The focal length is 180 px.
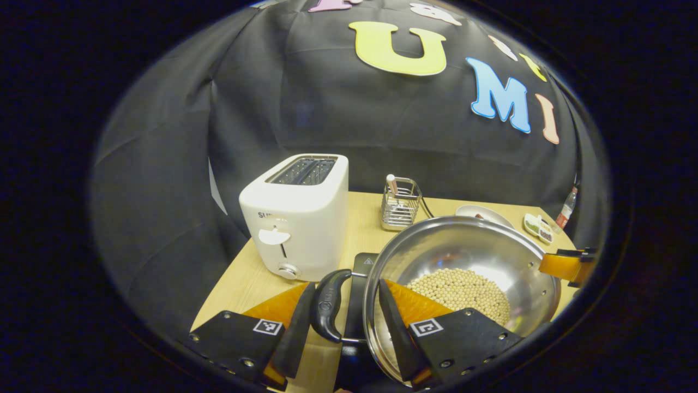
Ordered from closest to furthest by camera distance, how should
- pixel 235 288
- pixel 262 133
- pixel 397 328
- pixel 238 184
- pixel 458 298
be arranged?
pixel 397 328 < pixel 458 298 < pixel 235 288 < pixel 262 133 < pixel 238 184

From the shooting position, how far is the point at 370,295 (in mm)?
124

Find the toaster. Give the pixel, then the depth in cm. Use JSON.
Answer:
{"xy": [297, 218], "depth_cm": 18.7}

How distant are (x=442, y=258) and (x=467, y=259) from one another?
0.046 metres

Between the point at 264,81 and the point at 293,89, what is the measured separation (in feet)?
0.380

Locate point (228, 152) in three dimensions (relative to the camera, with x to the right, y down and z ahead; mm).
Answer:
(-431, -199, 493)

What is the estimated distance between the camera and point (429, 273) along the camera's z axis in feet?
0.660

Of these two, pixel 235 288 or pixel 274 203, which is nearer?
pixel 274 203

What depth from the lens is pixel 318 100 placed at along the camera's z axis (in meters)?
0.440

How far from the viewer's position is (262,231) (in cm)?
19.5

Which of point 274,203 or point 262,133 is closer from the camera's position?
point 274,203

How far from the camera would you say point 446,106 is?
430 millimetres

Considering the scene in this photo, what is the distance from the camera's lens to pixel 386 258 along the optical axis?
163mm

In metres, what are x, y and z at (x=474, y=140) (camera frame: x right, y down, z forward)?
(0.449, -0.249, 0.472)

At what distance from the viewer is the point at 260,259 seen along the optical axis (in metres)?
0.310

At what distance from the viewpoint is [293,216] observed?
0.185m

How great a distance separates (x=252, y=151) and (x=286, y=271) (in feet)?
1.596

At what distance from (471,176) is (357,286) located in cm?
61.0
